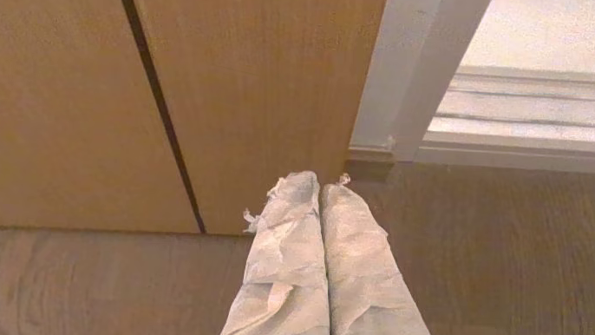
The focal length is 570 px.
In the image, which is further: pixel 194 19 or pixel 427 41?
pixel 427 41

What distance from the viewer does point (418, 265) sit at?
76.5cm

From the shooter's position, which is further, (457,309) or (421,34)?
(457,309)

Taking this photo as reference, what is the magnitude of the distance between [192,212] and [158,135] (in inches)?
7.26

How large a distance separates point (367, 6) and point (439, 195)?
0.49 m

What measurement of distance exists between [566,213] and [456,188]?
15.5 centimetres

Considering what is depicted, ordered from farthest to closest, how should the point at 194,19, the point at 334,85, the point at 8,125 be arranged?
the point at 8,125 > the point at 334,85 > the point at 194,19

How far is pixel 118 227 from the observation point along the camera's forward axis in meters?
0.73

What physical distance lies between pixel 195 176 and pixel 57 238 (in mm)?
293

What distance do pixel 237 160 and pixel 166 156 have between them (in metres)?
0.07

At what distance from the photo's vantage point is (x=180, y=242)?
764 millimetres

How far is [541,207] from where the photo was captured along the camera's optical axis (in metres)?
0.81

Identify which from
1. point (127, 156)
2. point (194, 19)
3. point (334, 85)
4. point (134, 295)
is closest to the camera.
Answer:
point (194, 19)

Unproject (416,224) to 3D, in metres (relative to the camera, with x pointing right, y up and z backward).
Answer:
(0.164, -0.080, -0.793)

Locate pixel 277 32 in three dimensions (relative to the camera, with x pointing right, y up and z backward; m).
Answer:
(-0.014, 0.090, -0.390)

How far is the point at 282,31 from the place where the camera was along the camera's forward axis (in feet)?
1.28

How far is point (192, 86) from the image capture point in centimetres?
44.7

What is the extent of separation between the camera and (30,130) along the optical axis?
510 millimetres

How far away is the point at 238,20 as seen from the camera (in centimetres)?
38.0

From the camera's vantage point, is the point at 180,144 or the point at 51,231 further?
the point at 51,231

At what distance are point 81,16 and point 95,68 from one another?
0.193 ft

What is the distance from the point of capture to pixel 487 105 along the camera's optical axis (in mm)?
799

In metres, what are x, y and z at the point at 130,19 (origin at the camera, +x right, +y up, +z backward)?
(-0.111, 0.098, -0.378)
